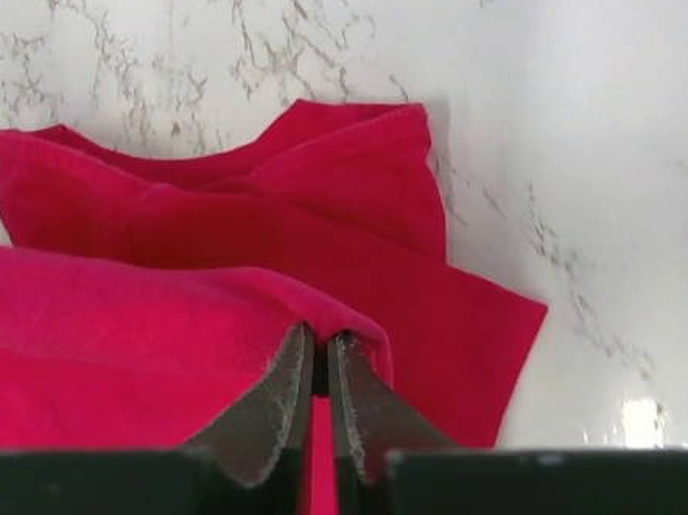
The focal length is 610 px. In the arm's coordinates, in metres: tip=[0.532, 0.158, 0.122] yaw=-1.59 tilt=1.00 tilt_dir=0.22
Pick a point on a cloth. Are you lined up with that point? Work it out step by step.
Cloth: pixel (151, 287)
Going straight down, the gripper lands at: (408, 333)
Gap right in the picture ≈ -0.053 m
Gap up in the picture ≈ 0.015 m
Picture right, in the arm's axes = (cos(yaw), sin(yaw)) = (cos(-1.59), sin(-1.59)) = (-0.019, -1.000)
Picture up, in the arm's axes = (-sin(yaw), cos(yaw)) = (1.000, -0.019)
Move = gap right * picture right + gap up * picture up = -0.053 * (-0.019, -1.000) + 0.015 * (1.000, -0.019) = (0.016, 0.053) m
Goal = tip + move = (0.532, 0.158) + (0.016, 0.053) = (0.548, 0.211) m
Length of the move = sqrt(0.016^2 + 0.053^2) = 0.055 m
Lined up (within 0.02 m)? 0.055 >= 0.02, so no
